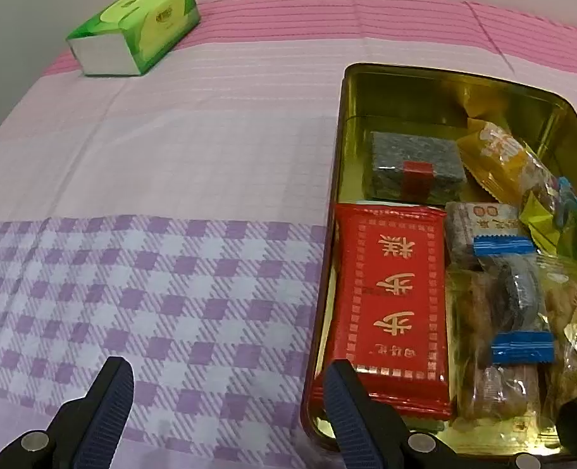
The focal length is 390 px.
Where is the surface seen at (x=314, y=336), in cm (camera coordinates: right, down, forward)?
(1.1, 3.9, 14.7)

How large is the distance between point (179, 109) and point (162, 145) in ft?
0.16

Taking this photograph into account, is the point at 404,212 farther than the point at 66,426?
Yes

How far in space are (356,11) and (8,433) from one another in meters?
0.53

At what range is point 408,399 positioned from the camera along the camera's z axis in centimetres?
14.8

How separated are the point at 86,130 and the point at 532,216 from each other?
361mm

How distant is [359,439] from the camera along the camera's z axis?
0.08 m

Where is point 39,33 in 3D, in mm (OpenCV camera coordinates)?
(-410, -363, 508)

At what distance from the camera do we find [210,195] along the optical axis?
0.26 m

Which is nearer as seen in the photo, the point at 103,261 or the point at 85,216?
the point at 103,261

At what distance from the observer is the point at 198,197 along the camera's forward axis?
255 mm

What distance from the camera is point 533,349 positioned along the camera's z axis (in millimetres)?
153

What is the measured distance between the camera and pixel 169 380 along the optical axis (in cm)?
18.4

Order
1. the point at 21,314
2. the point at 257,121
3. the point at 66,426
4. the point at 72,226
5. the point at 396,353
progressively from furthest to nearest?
the point at 257,121 → the point at 72,226 → the point at 21,314 → the point at 396,353 → the point at 66,426

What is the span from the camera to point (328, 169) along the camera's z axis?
0.26 meters

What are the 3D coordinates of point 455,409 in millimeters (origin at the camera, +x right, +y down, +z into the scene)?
(80, 77, 154)

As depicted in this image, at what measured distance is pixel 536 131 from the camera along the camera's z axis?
0.26 m

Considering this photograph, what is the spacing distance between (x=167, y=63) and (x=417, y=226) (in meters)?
0.32

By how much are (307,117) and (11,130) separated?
0.34 metres

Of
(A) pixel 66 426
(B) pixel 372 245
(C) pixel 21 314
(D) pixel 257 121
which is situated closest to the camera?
(A) pixel 66 426

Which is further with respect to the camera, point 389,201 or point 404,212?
point 389,201

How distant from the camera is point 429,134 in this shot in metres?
0.28
